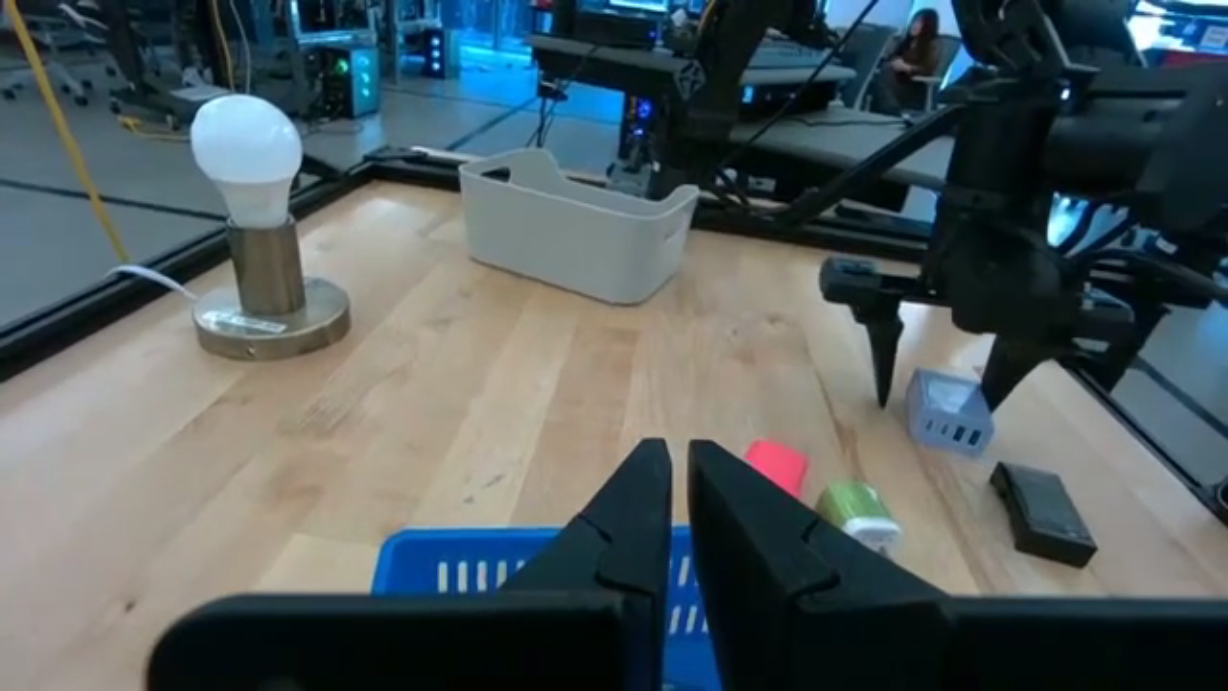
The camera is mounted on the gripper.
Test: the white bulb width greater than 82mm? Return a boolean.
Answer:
False
